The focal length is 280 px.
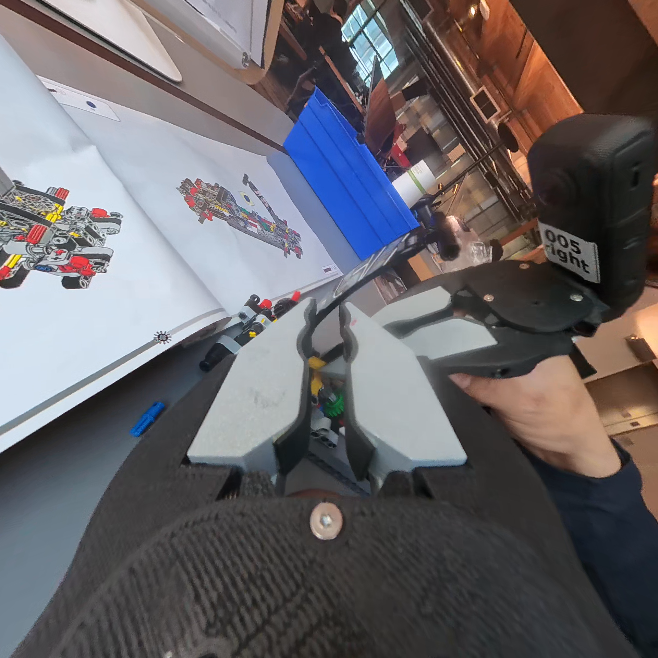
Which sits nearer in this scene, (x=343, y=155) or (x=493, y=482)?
(x=493, y=482)

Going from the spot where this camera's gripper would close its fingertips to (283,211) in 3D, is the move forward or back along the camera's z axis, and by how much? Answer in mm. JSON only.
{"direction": "forward", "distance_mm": 196}

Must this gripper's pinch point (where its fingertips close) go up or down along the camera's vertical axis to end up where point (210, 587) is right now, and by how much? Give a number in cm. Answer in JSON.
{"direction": "down", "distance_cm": 5.5}

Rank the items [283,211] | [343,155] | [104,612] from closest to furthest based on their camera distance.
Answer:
[104,612] → [283,211] → [343,155]

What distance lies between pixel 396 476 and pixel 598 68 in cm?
445.4

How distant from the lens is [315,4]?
13.686 ft

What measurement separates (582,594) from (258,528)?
0.178ft

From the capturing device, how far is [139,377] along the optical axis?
0.131 meters

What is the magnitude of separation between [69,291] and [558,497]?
0.315m

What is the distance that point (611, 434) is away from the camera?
436.4 centimetres

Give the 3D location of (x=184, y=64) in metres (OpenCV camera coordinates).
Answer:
(-0.186, -0.342, 0.357)

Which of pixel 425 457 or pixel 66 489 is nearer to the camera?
pixel 425 457

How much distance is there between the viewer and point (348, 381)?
3.39 inches

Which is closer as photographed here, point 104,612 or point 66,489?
point 104,612

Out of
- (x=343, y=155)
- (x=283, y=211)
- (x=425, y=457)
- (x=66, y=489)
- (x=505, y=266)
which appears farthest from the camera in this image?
(x=343, y=155)

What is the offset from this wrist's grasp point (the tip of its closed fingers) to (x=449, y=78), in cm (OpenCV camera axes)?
(216.5, -449.0, 480.8)

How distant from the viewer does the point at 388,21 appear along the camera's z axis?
4684 mm

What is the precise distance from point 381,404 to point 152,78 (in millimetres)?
390

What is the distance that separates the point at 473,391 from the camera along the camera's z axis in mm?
184

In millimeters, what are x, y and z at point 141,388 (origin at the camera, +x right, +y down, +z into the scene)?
(-88, 28, 130)

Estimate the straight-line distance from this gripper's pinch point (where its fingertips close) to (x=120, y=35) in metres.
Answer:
0.354

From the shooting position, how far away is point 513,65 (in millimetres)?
4549

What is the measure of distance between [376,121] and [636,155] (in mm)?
932

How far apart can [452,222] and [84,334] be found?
1.139 m

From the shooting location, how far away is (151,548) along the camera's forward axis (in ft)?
0.153

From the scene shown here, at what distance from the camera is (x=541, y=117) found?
4.880 m

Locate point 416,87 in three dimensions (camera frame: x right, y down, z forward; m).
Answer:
(0.896, -2.464, 2.813)
